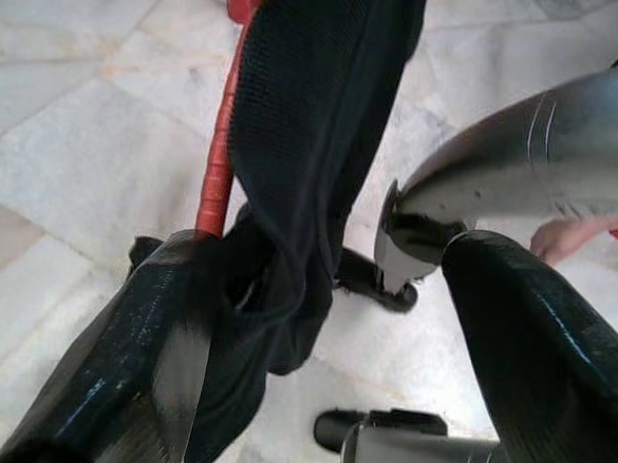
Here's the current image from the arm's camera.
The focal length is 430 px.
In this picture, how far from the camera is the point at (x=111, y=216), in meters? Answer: 0.777 m.
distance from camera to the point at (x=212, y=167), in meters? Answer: 0.096 m.
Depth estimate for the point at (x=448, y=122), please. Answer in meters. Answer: 0.941 m.
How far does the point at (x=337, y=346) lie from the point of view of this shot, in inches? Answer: 29.2 in.
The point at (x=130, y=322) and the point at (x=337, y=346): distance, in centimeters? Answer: 70.9 cm.
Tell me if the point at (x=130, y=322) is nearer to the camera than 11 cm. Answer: Yes.
